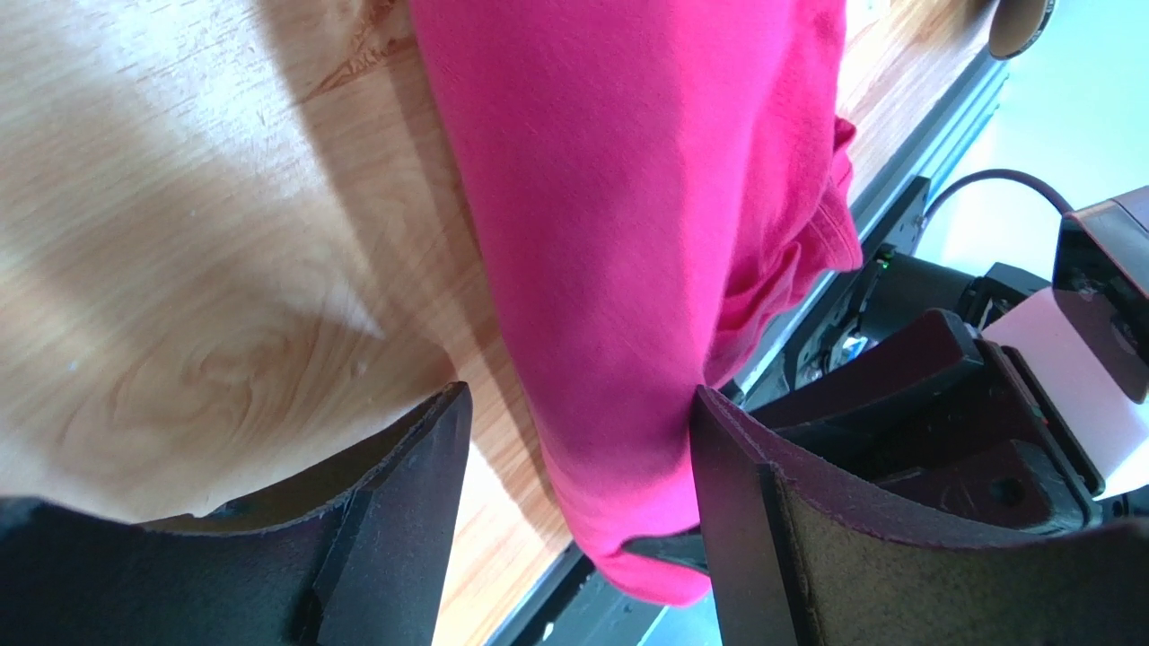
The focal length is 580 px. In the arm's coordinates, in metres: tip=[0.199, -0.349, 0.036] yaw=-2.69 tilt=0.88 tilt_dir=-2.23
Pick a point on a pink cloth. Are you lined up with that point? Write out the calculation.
Pink cloth: at (620, 272)
Spot straight below the gripper: (579, 402)
Offset right in the picture ~ 0.001 m
Offset up in the picture ~ 0.039 m
Picture right, in the arm's axes = (cos(yaw), sin(yaw)) = (cos(-2.69), sin(-2.69)) = (-0.900, -0.436)
Picture up, in the arm's axes = (-sin(yaw), cos(yaw)) = (0.436, -0.900)
Move = offset right * picture right + offset up * picture up = 0.001 * (-0.900, -0.436) + 0.039 * (0.436, -0.900) = (0.016, -0.036) m
Goal = tip + move = (0.199, -0.349) + (0.016, -0.036) = (0.215, -0.385) m
Length of the move = sqrt(0.016**2 + (-0.036)**2) = 0.039 m
Lined up (within 0.02 m)? 0.039 >= 0.02, so no
